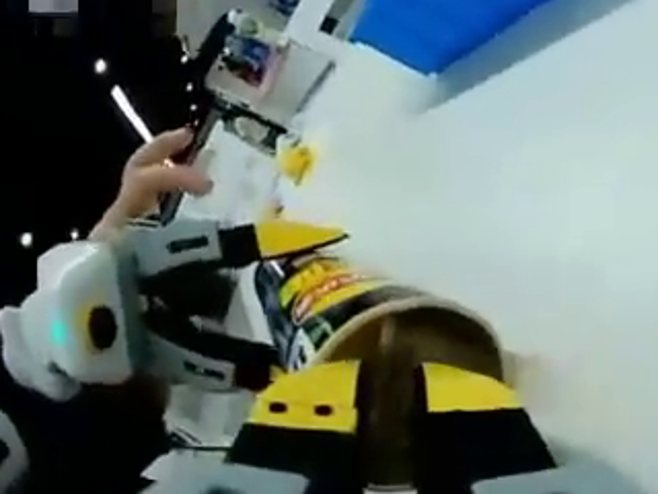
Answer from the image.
In the real scene, pixel column 85, row 289 and pixel column 274, row 89 are separated by 1.418m, point to point.
From where the picture was taken, pixel column 582, row 431 is about 0.098m away.
Measured from the camera, pixel column 85, row 289 is 0.199m away.
Taking depth into account, pixel column 572, row 340 and pixel column 650, row 455 are 0.047m apart.
Between pixel column 650, row 455 and pixel column 597, row 5, the more distant from the lens is pixel column 597, row 5.
The estimated depth of pixel column 572, row 340 from the camera is 0.115m.
Pixel column 274, row 89 sits 1.488m from the camera.
